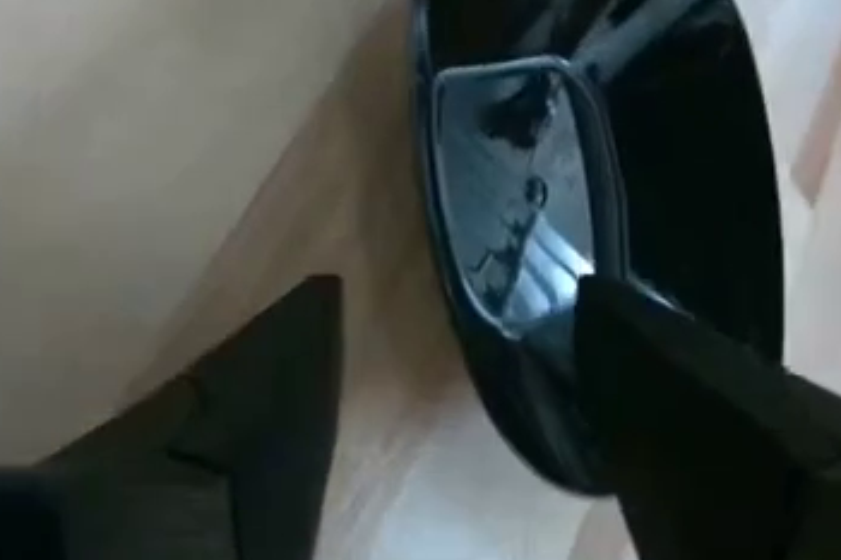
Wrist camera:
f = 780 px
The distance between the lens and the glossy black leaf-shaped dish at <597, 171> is fourteen centimetres.
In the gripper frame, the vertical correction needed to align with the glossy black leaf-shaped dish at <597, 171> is one centimetre up.
